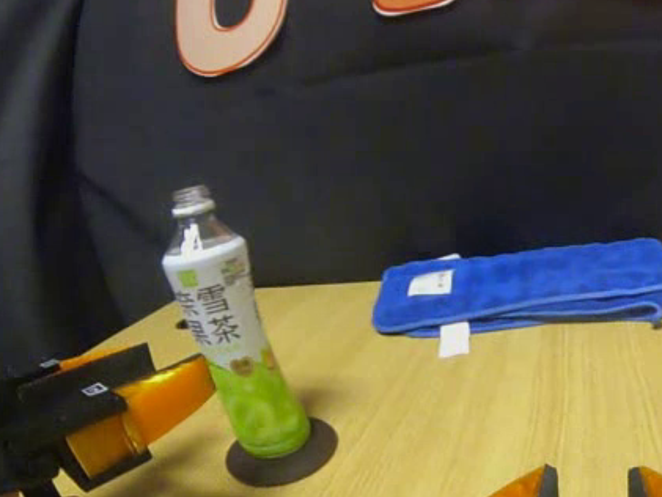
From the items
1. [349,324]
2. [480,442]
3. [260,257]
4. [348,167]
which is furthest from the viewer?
[260,257]

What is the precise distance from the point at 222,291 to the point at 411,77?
46.3 centimetres

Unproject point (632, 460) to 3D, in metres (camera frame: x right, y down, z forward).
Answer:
(0.170, 0.153, 0.243)

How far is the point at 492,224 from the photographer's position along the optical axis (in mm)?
674

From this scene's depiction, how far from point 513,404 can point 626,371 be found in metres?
0.10

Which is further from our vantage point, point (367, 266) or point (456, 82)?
point (367, 266)

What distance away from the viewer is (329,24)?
2.217ft

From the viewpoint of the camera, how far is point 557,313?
0.49m

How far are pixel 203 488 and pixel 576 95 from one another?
625 mm

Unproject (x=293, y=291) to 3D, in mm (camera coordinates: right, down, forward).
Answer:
(-68, 81, 876)

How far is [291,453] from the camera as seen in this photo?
368 mm

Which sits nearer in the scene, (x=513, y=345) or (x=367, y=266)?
(x=513, y=345)

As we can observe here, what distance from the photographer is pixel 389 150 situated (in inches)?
27.77

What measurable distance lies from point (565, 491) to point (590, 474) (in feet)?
0.07

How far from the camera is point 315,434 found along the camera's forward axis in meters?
0.39

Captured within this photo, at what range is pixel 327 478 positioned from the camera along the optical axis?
1.075ft

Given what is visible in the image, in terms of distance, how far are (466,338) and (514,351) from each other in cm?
6.9

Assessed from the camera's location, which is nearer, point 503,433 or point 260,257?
point 503,433

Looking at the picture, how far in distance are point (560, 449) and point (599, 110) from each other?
1.560 ft

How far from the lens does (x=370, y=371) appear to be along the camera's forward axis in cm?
49.5

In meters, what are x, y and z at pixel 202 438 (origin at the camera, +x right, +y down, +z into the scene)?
(-0.139, 0.186, 0.432)

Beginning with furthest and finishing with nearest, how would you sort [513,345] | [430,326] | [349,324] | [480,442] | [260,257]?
1. [260,257]
2. [349,324]
3. [430,326]
4. [513,345]
5. [480,442]

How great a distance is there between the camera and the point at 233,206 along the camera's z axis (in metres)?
0.89
